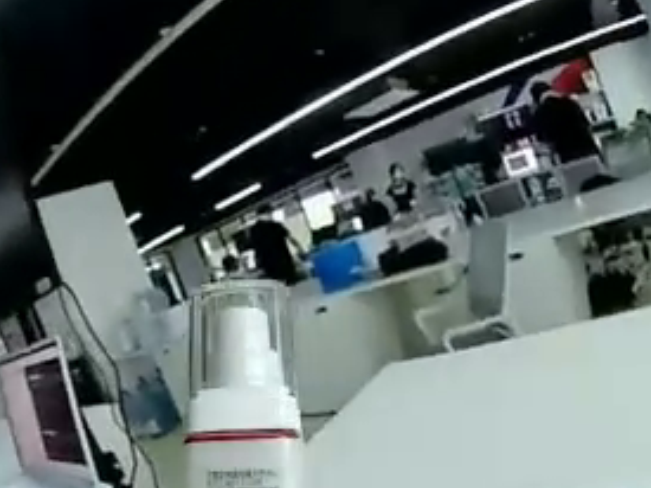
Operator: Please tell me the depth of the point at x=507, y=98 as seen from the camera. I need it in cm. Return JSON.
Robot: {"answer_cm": 536}
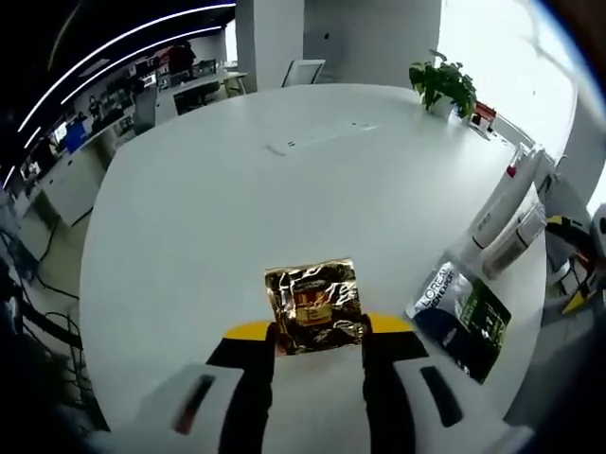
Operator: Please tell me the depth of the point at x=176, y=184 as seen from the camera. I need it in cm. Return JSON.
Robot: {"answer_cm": 30}
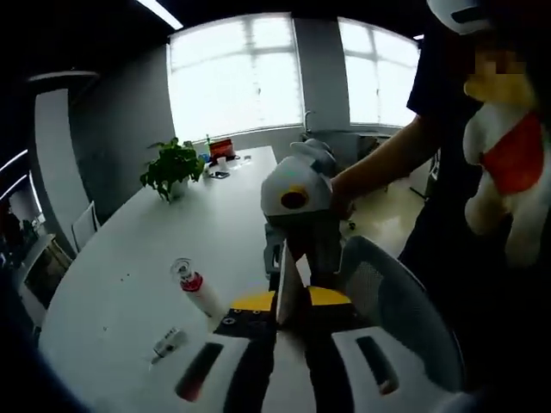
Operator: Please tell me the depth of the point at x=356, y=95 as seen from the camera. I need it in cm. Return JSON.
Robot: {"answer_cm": 213}
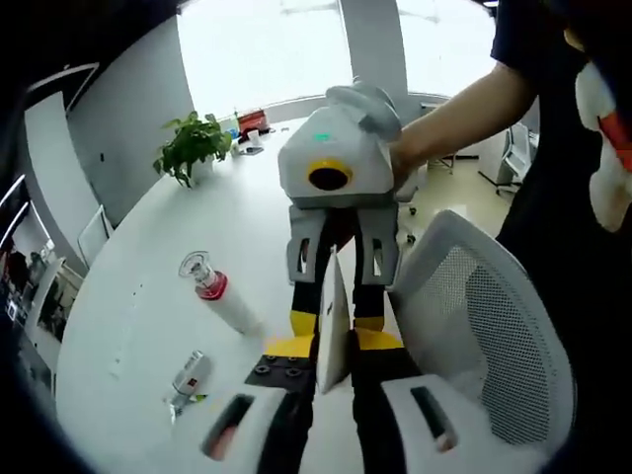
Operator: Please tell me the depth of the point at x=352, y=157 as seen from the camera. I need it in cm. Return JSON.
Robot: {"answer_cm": 11}
